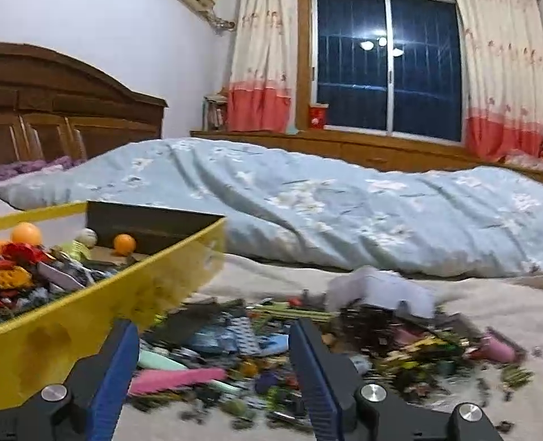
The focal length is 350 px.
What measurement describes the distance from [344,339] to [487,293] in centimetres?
38.5

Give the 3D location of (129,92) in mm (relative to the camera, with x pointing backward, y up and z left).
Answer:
(-1766, 747, 784)

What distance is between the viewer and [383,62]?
273.7cm

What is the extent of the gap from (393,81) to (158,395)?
10.089ft

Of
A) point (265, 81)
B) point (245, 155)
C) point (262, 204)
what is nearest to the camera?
point (262, 204)

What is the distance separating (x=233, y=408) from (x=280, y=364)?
0.235 feet

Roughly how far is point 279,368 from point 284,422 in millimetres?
64

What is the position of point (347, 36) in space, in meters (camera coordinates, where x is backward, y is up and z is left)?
(-2.774, 1.642, -0.739)

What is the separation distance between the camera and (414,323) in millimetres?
348

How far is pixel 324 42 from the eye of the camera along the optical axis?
2.84 m

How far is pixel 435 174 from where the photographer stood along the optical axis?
0.99 meters

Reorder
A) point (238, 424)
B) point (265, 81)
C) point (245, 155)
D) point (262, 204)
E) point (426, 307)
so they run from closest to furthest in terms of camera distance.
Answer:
point (238, 424) → point (426, 307) → point (262, 204) → point (245, 155) → point (265, 81)

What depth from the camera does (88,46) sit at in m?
1.45

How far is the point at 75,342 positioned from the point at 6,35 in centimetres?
144.5

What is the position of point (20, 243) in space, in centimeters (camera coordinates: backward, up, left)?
(-30.7, -2.3, 27.2)

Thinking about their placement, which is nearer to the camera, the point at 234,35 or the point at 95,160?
the point at 95,160

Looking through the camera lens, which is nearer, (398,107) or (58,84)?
(58,84)

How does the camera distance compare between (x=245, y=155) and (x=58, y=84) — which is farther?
(x=58, y=84)

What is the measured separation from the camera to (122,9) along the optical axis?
1.63 m

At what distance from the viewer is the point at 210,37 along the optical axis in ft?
9.07

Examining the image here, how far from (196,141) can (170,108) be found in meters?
1.40

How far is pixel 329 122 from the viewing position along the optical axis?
2.92m

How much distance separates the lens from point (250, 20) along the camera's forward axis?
2.61 metres
